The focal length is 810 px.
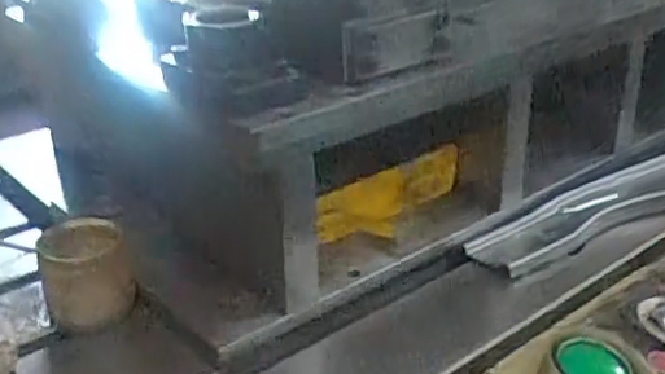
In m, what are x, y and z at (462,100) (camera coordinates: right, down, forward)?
(0.144, -0.096, 0.893)

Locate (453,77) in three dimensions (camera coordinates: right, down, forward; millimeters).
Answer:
(128, -117, 853)

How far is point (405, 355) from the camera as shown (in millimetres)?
812

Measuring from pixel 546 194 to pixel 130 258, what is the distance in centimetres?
51.7

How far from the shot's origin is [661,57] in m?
1.090

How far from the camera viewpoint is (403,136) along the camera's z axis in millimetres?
850

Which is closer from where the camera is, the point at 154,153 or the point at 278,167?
the point at 278,167

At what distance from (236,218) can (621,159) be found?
547mm

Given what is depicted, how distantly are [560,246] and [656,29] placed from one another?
35.9 cm

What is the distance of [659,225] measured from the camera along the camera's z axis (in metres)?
0.985

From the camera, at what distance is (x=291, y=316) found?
777mm

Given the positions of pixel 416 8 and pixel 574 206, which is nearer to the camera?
pixel 416 8

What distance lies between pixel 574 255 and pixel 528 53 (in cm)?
24.1

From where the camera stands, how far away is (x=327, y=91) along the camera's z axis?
711 mm

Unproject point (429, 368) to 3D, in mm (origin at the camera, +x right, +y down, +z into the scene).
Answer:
(98, 183, 811)

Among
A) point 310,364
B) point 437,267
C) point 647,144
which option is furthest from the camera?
point 647,144

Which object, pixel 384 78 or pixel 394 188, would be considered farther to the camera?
pixel 394 188

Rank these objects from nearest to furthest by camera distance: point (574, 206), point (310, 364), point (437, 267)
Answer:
point (310, 364) < point (437, 267) < point (574, 206)

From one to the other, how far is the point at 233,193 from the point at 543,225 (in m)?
0.409

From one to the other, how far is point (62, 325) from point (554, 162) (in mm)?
610

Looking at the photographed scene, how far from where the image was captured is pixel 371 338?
31.80 inches

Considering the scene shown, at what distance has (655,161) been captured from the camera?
1128 millimetres

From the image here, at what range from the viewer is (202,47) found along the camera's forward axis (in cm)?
74.2
